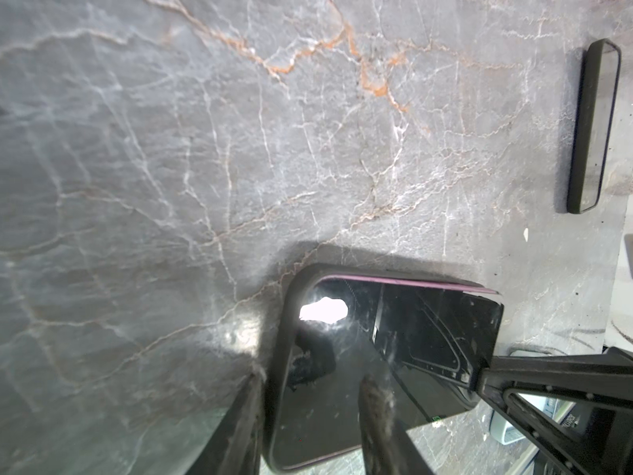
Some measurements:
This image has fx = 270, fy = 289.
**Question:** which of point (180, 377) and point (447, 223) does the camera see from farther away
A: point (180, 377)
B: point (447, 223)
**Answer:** B: point (447, 223)

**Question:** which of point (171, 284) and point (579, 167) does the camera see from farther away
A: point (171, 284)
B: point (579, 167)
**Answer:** B: point (579, 167)

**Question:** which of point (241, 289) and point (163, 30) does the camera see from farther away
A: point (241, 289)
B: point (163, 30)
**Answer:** A: point (241, 289)

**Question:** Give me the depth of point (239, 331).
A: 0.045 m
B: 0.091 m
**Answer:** B: 0.091 m

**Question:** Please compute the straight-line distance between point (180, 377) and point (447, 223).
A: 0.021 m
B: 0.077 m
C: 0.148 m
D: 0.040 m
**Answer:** C: 0.148 m

